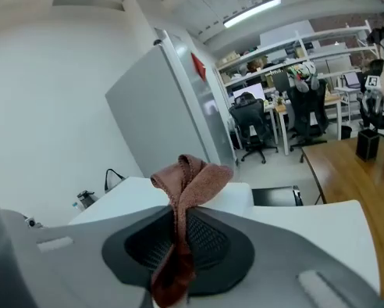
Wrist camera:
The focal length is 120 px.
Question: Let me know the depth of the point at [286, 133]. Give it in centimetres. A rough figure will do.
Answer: approx. 223 centimetres

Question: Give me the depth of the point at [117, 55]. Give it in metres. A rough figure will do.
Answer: approx. 0.77 metres

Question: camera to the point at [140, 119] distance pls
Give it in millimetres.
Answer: approx. 596 millimetres

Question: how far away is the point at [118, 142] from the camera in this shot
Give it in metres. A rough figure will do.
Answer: approx. 0.79 metres

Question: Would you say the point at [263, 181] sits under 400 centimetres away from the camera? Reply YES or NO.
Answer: YES

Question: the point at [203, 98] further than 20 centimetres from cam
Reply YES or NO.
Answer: YES

